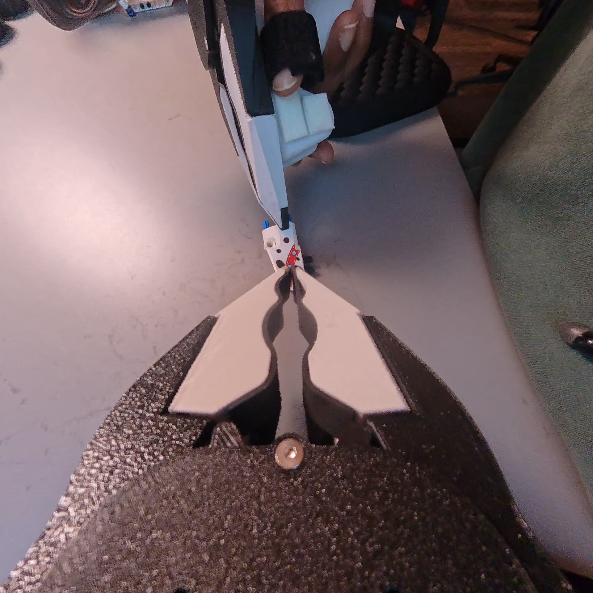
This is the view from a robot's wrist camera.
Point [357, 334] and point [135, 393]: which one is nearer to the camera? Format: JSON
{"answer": "point [135, 393]"}
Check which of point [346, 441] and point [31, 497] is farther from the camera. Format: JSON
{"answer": "point [31, 497]"}
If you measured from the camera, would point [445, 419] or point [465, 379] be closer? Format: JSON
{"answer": "point [445, 419]"}
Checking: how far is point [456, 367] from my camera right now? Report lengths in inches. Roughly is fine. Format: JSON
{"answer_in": 7}
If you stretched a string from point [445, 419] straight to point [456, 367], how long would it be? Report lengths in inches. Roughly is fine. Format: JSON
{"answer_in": 5}
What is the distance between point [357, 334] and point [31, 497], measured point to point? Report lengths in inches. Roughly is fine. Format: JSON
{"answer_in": 8}
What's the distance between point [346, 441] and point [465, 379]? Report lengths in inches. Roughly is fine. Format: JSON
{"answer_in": 6}
